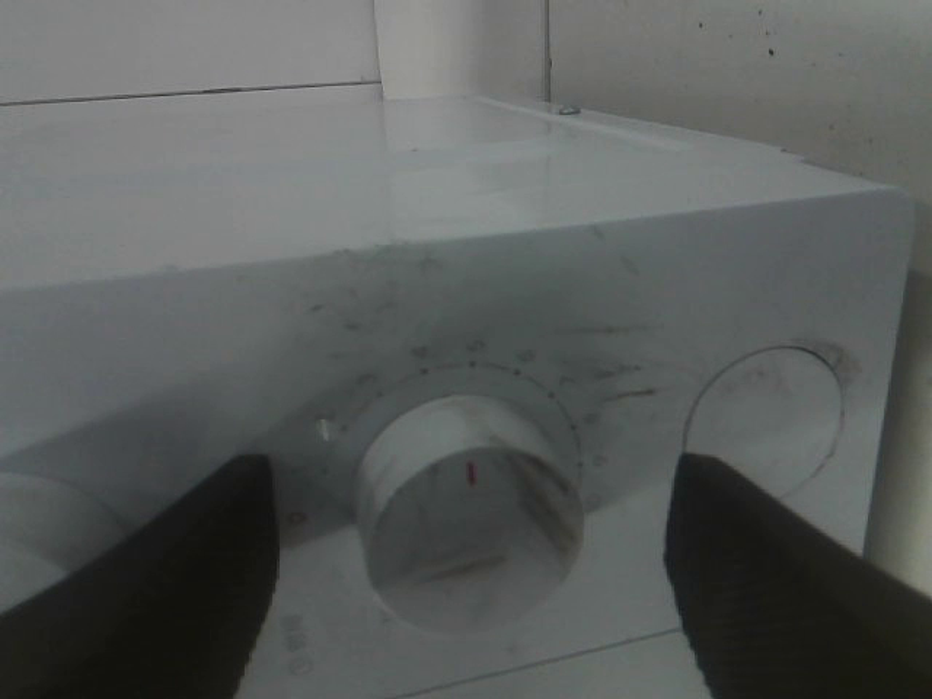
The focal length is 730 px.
- Tell me how far the end effector's fingertips are from the dial at (469, 513).
- roughly 0.5 centimeters
